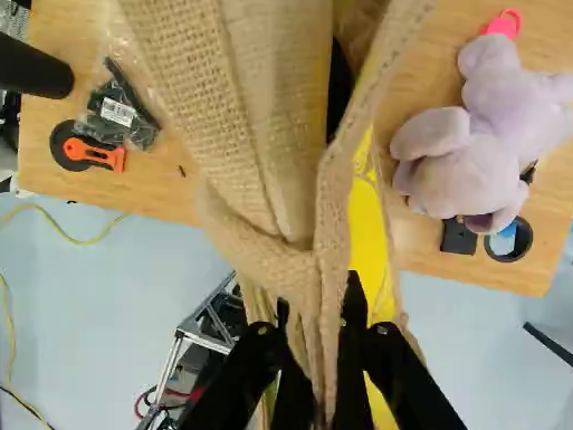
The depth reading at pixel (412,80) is forty-four centimetres.
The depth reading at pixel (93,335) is one hundred forty-six centimetres.
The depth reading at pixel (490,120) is thirty-four centimetres.
